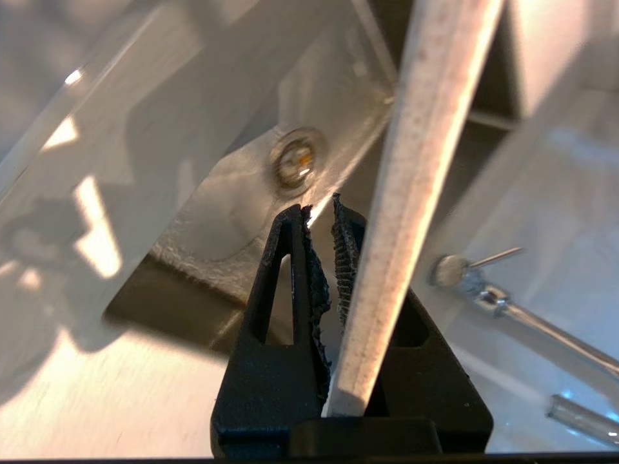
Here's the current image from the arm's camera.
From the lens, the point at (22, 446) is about 28.8 centimeters away.
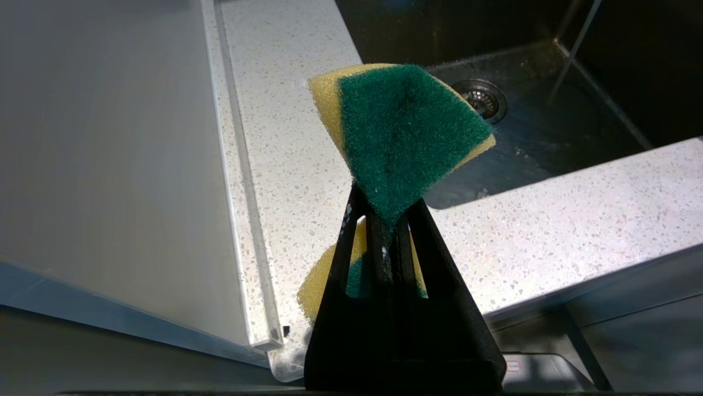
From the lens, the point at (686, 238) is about 31.5 centimeters away.
